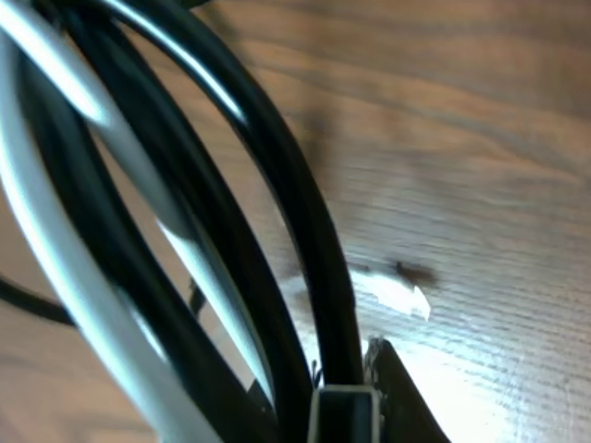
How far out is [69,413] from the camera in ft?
1.108

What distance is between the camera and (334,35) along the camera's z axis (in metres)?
0.216

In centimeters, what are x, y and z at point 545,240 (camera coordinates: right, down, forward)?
(10.0, 0.7, 18.8)

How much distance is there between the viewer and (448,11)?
193mm

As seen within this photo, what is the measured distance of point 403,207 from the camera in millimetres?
212

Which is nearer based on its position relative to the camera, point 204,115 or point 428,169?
point 428,169

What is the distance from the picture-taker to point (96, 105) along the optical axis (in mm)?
83

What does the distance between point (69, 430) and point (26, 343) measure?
0.221ft

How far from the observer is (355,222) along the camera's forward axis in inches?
8.80

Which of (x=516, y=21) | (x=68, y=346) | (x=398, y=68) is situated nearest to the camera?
(x=516, y=21)

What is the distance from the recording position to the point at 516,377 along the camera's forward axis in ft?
0.657

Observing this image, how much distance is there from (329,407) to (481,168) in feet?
0.498

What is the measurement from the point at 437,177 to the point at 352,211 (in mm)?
42

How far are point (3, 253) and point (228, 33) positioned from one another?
229 mm

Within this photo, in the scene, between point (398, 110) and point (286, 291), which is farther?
point (286, 291)

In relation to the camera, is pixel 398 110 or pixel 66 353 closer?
pixel 398 110

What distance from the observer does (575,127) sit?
0.178 m

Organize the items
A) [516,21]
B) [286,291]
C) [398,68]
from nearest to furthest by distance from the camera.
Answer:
[516,21] → [398,68] → [286,291]

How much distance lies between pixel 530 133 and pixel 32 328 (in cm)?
33.4

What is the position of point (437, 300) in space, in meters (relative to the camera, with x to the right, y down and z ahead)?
(0.063, 0.035, 0.211)

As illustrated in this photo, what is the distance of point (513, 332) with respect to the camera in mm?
198

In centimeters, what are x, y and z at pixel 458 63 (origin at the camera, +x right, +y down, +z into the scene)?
(6.7, -6.4, 19.4)

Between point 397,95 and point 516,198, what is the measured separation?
6.6cm
